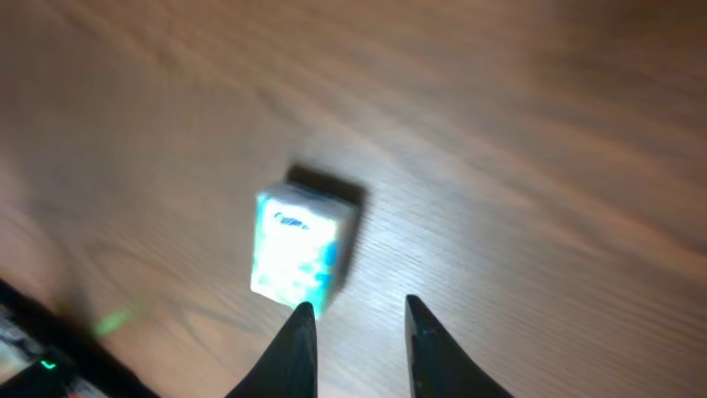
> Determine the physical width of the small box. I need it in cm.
I'd put it at 5.5 centimeters.
